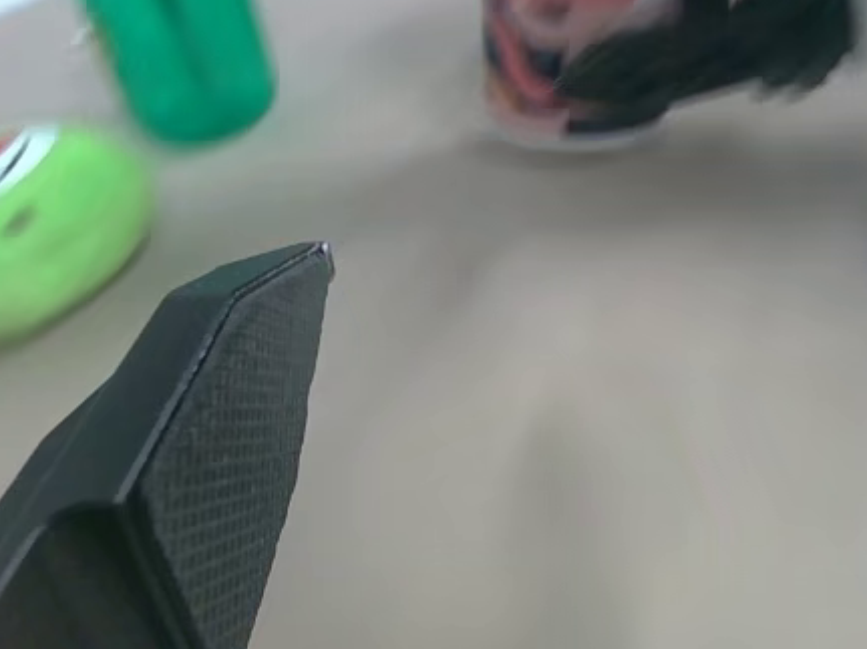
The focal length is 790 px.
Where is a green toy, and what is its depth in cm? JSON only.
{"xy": [17, 222], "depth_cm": 24.1}
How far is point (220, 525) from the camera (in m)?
0.067
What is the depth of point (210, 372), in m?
0.066
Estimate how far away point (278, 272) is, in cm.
8.3
